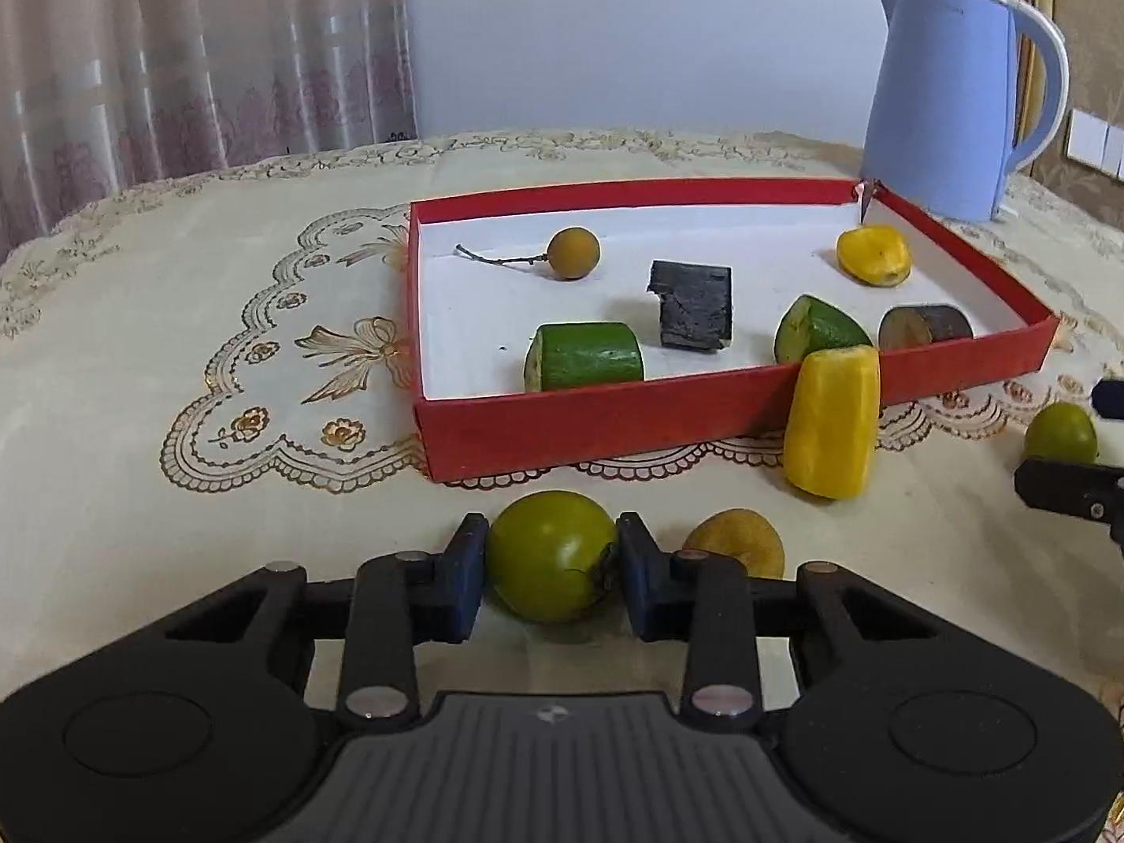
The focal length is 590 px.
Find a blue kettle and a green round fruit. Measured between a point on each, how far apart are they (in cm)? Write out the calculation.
Blue kettle: at (943, 100), depth ~ 39.8 cm
Green round fruit: at (550, 555), depth ~ 12.9 cm
Offset in the image plane ~ 45.9 cm
Depth offset = 39.8 - 12.9 = 26.9 cm
Distance = sqrt(offset in the image plane**2 + depth offset**2) = sqrt(45.9**2 + 26.9**2) = 53.2 cm
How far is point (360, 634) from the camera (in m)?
0.074
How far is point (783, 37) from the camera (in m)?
0.977
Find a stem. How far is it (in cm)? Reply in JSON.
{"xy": [504, 261], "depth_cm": 31.4}
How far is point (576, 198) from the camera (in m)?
0.334
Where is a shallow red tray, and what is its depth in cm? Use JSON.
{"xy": [596, 415], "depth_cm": 18.4}
